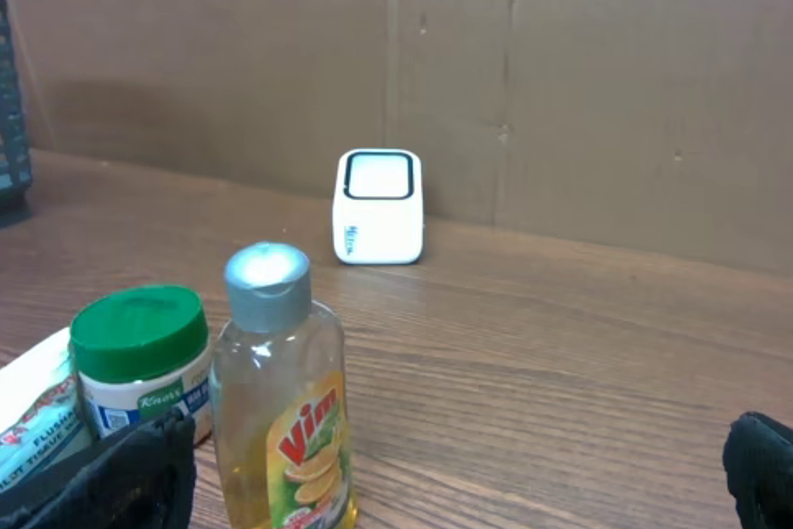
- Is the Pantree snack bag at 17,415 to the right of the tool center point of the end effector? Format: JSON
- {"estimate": false}
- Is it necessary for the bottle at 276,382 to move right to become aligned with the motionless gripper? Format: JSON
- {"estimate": true}
